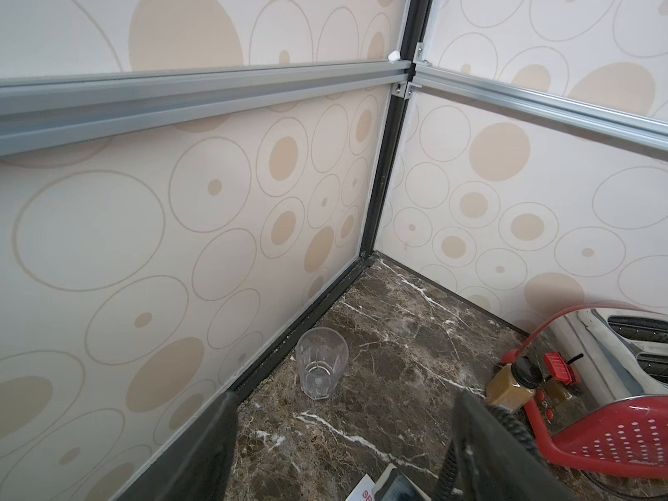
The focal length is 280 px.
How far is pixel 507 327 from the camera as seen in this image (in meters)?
0.638

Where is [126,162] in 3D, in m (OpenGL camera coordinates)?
(-0.172, 0.069, -0.239)

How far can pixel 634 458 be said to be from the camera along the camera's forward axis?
15.65 inches

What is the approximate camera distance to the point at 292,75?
0.995 feet

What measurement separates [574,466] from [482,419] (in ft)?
1.811

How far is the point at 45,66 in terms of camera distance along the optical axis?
0.179 meters

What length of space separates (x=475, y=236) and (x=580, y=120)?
0.273 m

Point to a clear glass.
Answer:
(322, 365)

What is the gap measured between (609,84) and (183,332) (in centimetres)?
70.2

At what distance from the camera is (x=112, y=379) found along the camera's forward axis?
31.8cm

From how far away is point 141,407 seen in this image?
0.373 m

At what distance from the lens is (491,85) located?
1.554 feet

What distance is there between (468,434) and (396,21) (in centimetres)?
58.7

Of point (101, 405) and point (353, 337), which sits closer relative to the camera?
point (101, 405)

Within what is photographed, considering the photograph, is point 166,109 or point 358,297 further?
point 358,297

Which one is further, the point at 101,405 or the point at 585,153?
the point at 585,153

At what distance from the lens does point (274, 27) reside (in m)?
0.296

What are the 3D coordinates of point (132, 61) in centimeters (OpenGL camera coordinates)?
(-14.9, 13.2, -21.3)
